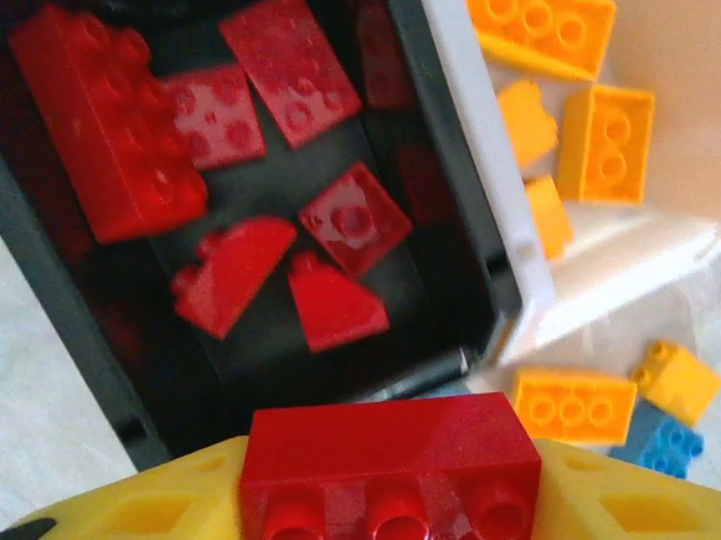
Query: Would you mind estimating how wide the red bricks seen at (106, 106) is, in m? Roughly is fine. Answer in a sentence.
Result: The width across the red bricks seen at (106, 106) works out to 0.04 m.
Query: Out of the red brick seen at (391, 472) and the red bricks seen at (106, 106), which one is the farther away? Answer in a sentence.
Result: When the red brick seen at (391, 472) and the red bricks seen at (106, 106) are compared by camera distance, the farther is the red bricks.
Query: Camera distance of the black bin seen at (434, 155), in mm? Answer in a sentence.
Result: The z-distance from the camera to the black bin seen at (434, 155) is 134 mm.
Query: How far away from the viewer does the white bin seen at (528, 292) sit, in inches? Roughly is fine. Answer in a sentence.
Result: In camera coordinates, the white bin seen at (528, 292) has a depth of 6 in.
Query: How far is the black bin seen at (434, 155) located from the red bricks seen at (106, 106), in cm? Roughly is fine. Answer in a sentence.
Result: distance from the black bin seen at (434, 155) to the red bricks seen at (106, 106) is roughly 10 cm
